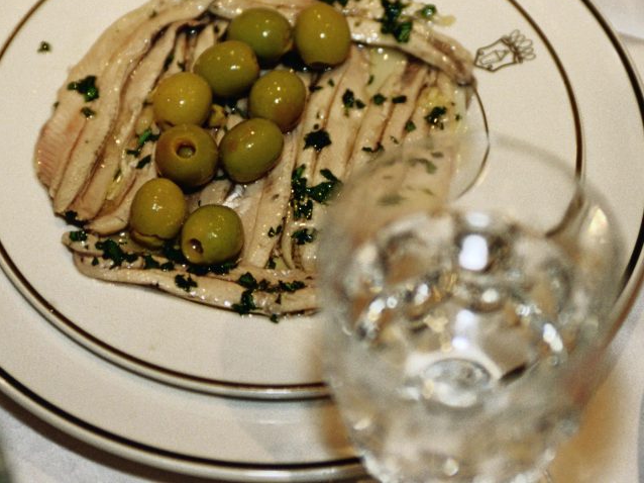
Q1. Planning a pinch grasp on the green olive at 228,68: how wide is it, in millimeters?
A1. About 19 mm

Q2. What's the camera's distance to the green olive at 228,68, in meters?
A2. About 0.458 m

